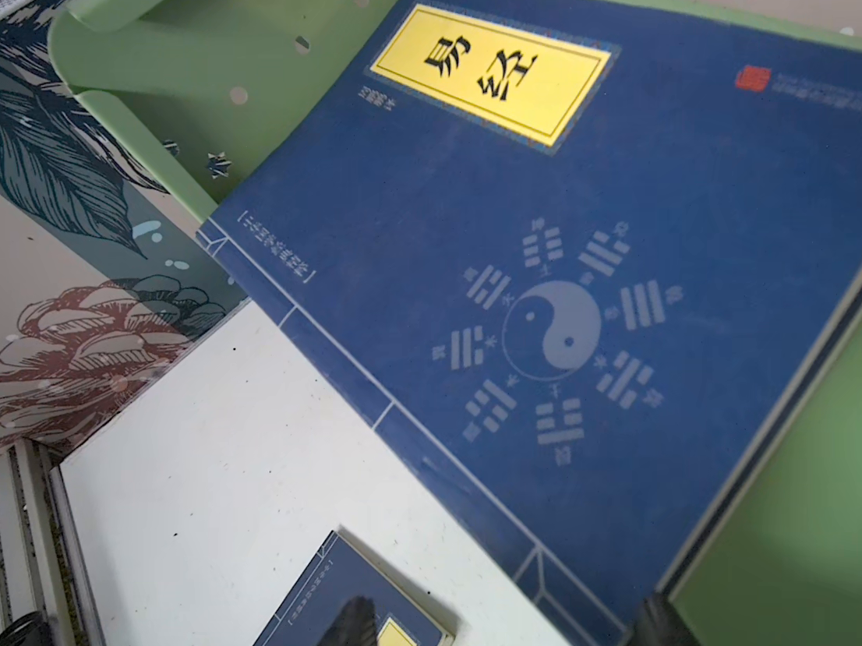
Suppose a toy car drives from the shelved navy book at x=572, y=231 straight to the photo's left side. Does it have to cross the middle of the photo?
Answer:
yes
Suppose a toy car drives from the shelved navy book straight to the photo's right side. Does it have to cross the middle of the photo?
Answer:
no
